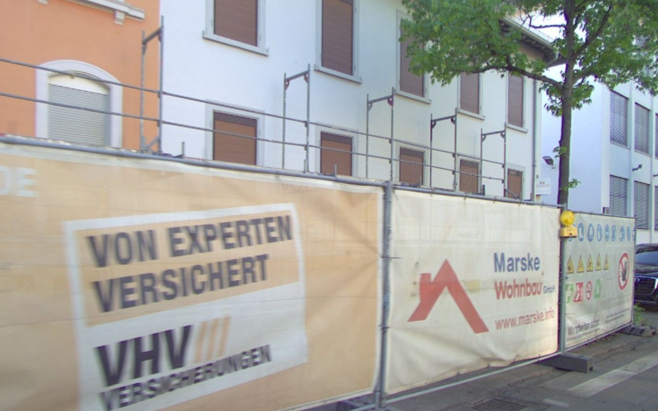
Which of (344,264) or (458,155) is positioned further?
(458,155)

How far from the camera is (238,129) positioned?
10191 mm

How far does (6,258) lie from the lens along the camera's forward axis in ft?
7.73

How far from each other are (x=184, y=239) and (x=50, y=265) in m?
0.75

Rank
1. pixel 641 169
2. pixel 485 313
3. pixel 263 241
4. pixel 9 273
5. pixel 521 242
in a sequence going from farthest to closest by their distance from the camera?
pixel 641 169 > pixel 521 242 > pixel 485 313 > pixel 263 241 > pixel 9 273

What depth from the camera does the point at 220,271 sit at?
3.12 m

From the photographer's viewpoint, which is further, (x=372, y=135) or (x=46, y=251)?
(x=372, y=135)

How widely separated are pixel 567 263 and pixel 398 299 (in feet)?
10.9

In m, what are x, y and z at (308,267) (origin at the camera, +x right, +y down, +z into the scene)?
(-0.15, 0.43, 3.71)

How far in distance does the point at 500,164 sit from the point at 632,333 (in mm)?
8857

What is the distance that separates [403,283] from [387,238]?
431 millimetres

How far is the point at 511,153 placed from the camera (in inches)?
694

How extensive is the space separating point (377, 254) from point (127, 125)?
6.02 m

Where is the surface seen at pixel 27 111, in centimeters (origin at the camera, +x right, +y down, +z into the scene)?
(-459, -138, 751)

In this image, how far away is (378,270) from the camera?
4.27m

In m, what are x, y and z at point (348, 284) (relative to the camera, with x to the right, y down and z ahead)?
(0.15, 0.60, 4.03)

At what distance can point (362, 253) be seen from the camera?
4146mm

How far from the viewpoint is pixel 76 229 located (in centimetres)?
257

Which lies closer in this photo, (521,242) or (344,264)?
(344,264)

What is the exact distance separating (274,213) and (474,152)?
1346 centimetres

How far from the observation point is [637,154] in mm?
25863

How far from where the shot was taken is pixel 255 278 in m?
3.32

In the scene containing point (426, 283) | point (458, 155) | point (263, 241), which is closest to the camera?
point (263, 241)
